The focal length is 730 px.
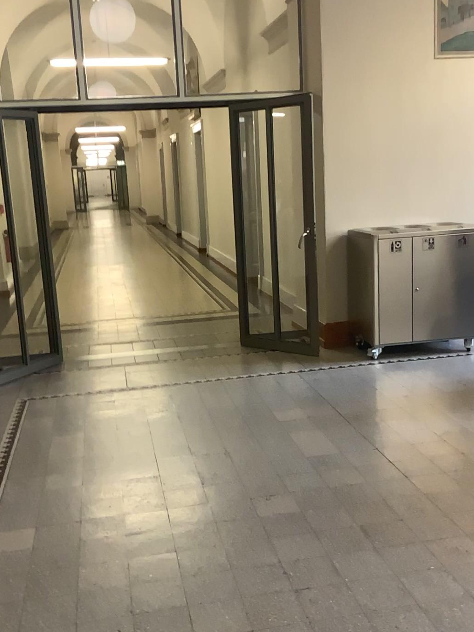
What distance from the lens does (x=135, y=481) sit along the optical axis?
374cm

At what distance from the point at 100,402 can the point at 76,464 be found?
101 cm

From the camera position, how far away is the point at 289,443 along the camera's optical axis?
4.15 metres

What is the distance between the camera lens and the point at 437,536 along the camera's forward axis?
3040 millimetres

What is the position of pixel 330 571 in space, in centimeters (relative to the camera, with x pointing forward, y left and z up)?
(283, -36, -98)

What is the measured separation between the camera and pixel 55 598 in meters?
2.74

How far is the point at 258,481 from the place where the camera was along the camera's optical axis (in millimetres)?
3687

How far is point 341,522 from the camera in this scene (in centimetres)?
321

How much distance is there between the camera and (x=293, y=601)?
264 centimetres

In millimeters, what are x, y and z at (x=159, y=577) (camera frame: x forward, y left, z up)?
(2844, 304, -1020)

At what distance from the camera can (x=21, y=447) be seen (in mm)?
4271

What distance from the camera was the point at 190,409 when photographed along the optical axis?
4.77 metres

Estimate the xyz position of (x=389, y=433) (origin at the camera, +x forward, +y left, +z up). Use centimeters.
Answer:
(421, -87, -67)
